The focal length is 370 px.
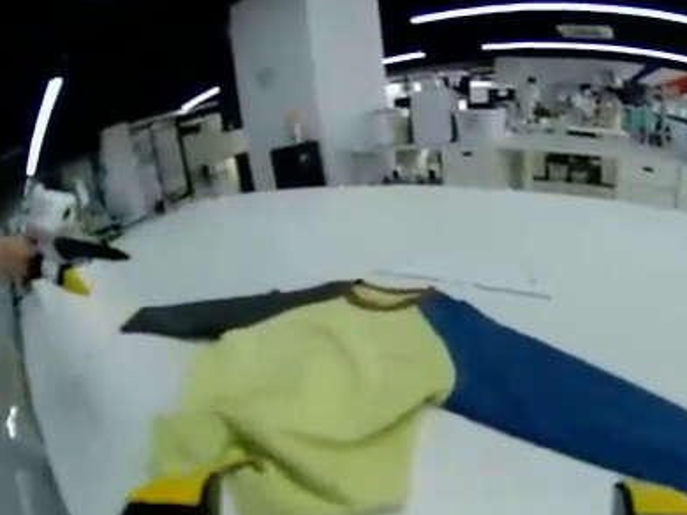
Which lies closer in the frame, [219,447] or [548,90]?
[219,447]

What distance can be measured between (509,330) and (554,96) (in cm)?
657.9

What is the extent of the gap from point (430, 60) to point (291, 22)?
4237 mm

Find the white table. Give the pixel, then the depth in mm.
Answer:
[622, 314], 369 mm

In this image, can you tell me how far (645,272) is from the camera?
1.469ft

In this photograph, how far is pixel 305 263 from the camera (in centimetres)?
71.9

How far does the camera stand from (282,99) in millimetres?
2968

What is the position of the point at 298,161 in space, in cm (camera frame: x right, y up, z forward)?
(-36.5, 75.2, 282.0)

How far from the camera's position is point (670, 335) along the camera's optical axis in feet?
1.001

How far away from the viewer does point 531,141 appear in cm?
226.2

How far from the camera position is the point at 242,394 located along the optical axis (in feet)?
1.168

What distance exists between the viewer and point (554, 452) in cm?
23.0

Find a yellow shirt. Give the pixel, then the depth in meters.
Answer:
(319, 417), 0.296 meters

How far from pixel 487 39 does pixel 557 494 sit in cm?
696.1

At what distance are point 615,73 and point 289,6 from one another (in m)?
5.364

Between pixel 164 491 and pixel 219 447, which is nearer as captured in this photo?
pixel 164 491

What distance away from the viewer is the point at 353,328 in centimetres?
46.1

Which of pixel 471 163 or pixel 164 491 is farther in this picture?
pixel 471 163

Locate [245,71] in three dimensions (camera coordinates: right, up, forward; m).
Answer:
(-0.974, 1.752, 3.088)
